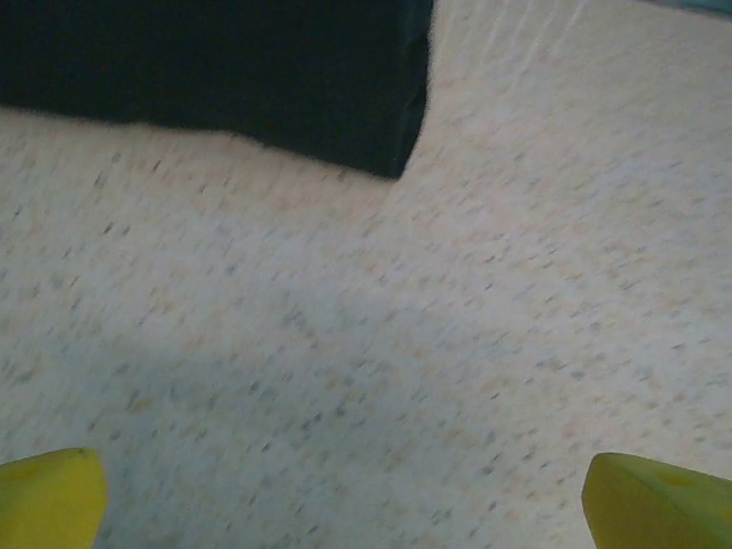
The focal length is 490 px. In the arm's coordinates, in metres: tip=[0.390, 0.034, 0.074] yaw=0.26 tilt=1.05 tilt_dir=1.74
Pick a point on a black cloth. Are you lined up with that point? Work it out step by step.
Black cloth: pixel (320, 80)
Spot straight below the gripper: (310, 525)
Offset right in the image ≈ -0.006 m, ignoring height (the point only appears right of the landing spot because of the viewpoint)
Offset up in the image ≈ 0.159 m
Image right, in the arm's axes = (cos(yaw), sin(yaw)) = (cos(0.26), sin(0.26)) = (0.966, 0.257)
Image up, in the arm's axes = (-sin(yaw), cos(yaw)) = (-0.257, 0.966)
Move = offset right × image right + offset up × image up = -0.006 × (0.966, 0.257) + 0.159 × (-0.257, 0.966) = (-0.047, 0.152) m
Goal = tip + move = (0.390, 0.034) + (-0.047, 0.152) = (0.343, 0.186) m
Length of the move = √((-0.047)² + 0.152²) = 0.159 m
Lined up (within 0.02 m)? 0.159 ≥ 0.02, so no
